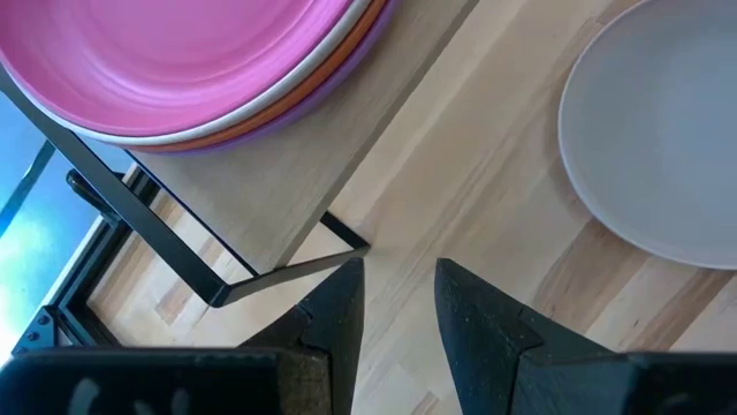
Pixel 530,175 is how far from the camera?
[1] 16.7 cm
[2] 27.7 cm
[3] 10.1 cm
[4] 45.9 cm
=> 2
Which one is closer up, pixel 656,189 or pixel 60,211?
[1] pixel 656,189
[2] pixel 60,211
=> 1
What depth does the camera see pixel 31,273 at?
[1] 15.8 cm
[2] 10.0 cm
[3] 25.1 cm
[4] 39.8 cm
=> 4
Is pixel 617,312 or is pixel 6,256 the farther one from the camera?
[1] pixel 617,312
[2] pixel 6,256
=> 2
I'd like the distance from the camera to pixel 583,310.
[1] 48.9 cm
[2] 26.0 cm
=> 2
How far off is pixel 617,312 from pixel 6,256?
[1] 121.4 cm
[2] 59.8 cm
=> 2
